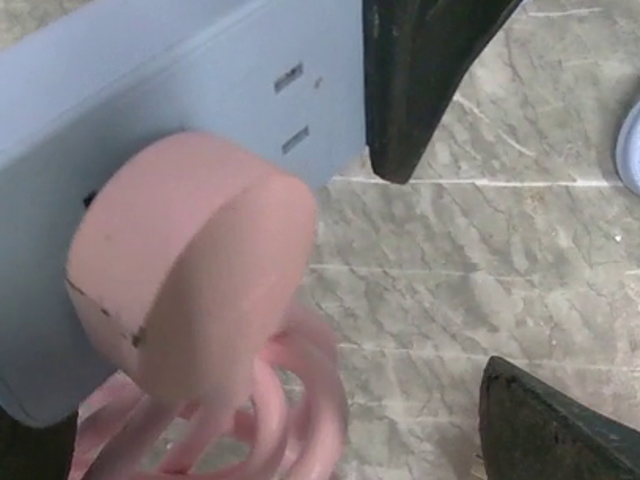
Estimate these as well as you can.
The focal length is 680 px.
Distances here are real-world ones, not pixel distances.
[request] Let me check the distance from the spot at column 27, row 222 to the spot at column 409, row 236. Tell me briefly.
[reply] They're about 231 millimeters apart.
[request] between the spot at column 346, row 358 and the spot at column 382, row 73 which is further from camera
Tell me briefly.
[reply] Farther: the spot at column 346, row 358
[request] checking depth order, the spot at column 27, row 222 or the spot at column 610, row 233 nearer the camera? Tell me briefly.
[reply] Closer: the spot at column 27, row 222
